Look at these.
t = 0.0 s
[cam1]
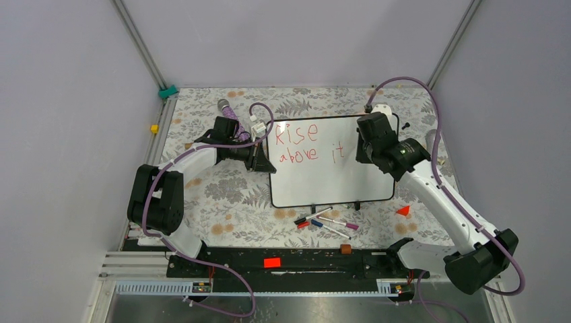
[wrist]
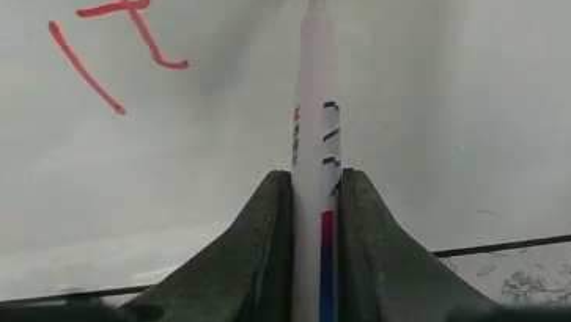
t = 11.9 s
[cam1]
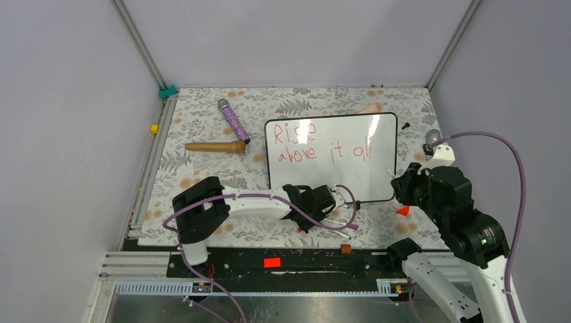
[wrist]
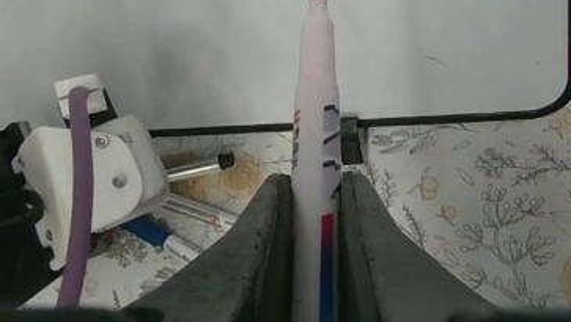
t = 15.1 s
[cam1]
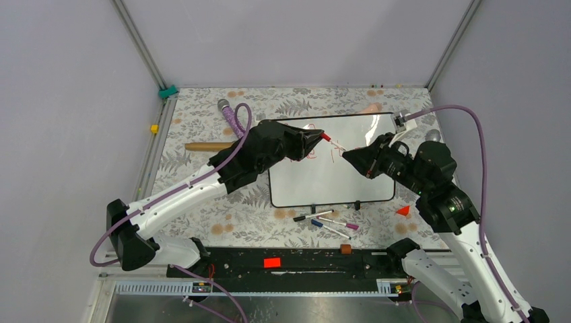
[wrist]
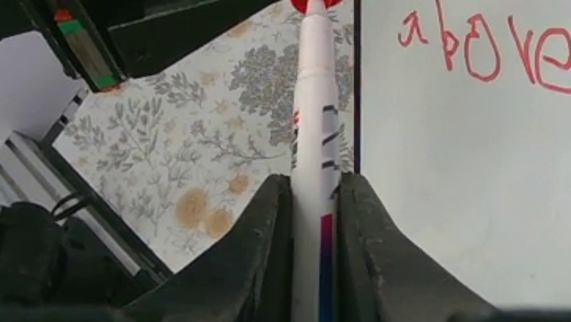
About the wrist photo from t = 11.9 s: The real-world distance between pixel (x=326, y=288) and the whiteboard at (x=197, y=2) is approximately 27.4cm.
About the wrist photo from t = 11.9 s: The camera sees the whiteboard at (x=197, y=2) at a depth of 36.2cm.
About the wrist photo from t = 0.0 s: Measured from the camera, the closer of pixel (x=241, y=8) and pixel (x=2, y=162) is pixel (x=241, y=8).
